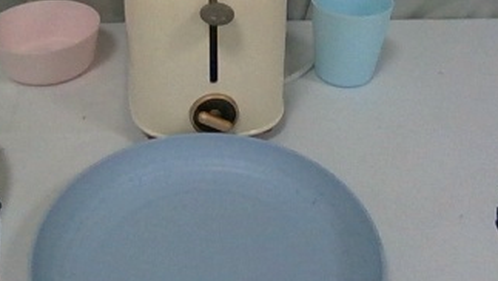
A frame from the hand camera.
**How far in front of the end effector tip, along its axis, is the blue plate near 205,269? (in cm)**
20.7

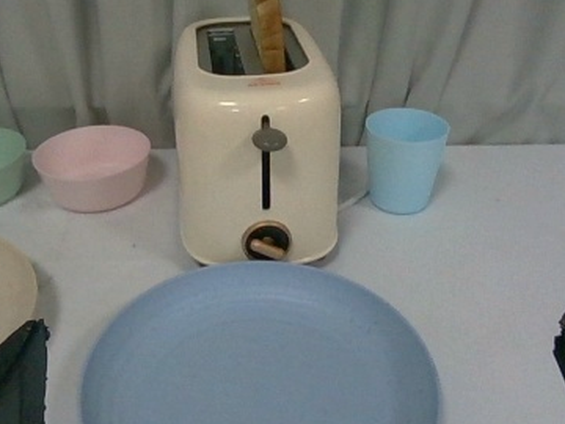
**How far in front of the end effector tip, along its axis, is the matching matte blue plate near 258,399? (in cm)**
20.7

